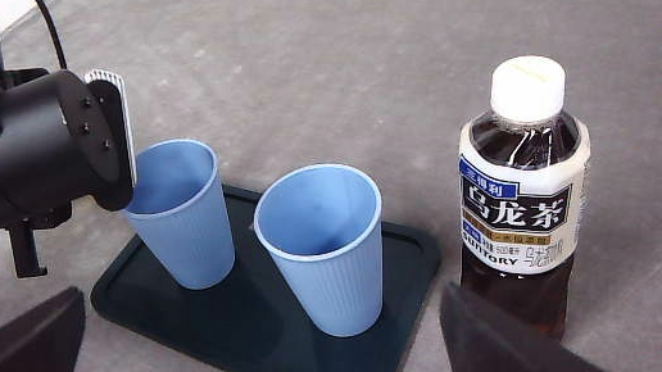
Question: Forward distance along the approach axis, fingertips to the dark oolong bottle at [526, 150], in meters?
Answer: 0.150 meters ahead.

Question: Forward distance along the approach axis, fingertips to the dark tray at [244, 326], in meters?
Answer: 0.264 meters ahead.

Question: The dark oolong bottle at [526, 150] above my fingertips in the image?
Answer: Yes.

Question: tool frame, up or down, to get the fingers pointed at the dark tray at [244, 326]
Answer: Shift down.

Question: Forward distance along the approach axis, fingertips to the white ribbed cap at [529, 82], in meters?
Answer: 0.155 meters ahead.

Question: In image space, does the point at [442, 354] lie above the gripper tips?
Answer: No.

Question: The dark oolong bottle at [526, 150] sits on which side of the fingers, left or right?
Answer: Right.

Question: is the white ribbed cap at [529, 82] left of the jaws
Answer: No

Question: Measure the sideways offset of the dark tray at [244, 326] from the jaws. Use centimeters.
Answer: 1.4 centimeters left, more or less.

